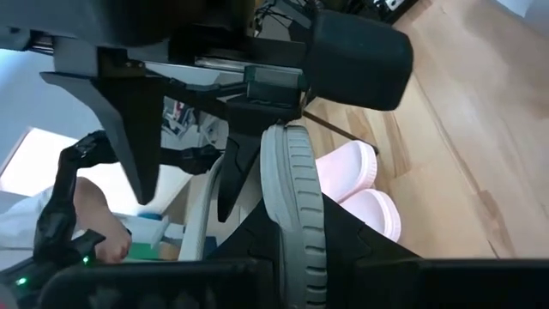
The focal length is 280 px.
> How far from the camera would you say the point at (359,213) is in cm? No need to be exact.
37 cm
> In this picture, how far from the camera is the point at (346,139) in cm? No need to be exact.
55 cm
> Estimate the distance between the camera and the point at (532,45). In cm, please. No need to be exact.
32 cm
> Please determine how far apart the point at (247,105) and the point at (346,139) are. In cm, please. No need to be exact.
43 cm
> Find the depth of the point at (247,105). In cm, please. No need to be exact.
15 cm
